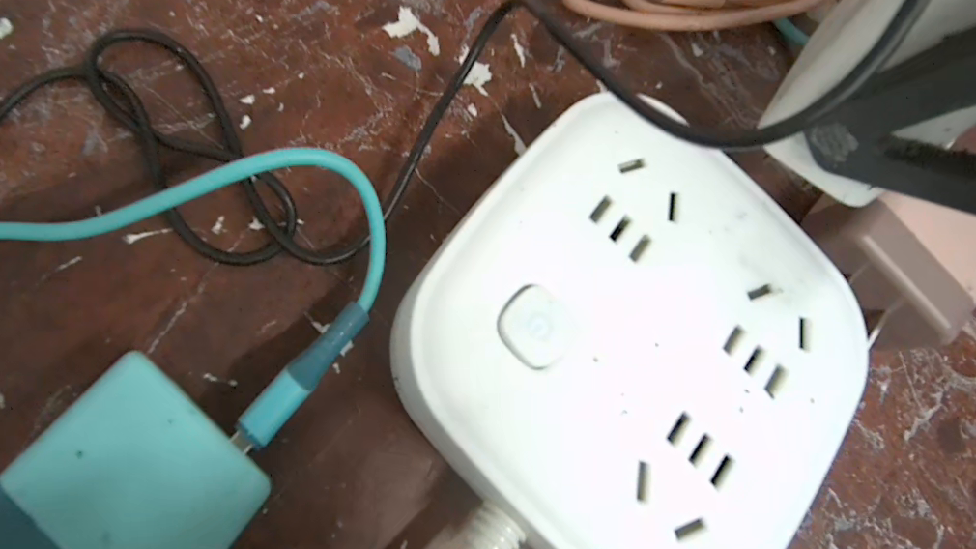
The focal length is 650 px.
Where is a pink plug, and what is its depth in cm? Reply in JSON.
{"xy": [915, 269], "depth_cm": 17.3}
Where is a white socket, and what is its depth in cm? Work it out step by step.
Location: (635, 350)
Edges: (473, 206), (804, 515)
Span in the image = sqrt((804 - 473)^2 + (515 - 206)^2) = 453 px
Real span ≈ 9.8 cm
Depth = focal length * real span / span in the image = 650 * 9.8 / 453 = 14.1 cm
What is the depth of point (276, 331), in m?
0.162
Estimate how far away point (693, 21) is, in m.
0.196
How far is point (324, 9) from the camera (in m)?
0.188
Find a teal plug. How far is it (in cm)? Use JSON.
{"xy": [102, 511], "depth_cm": 12.1}
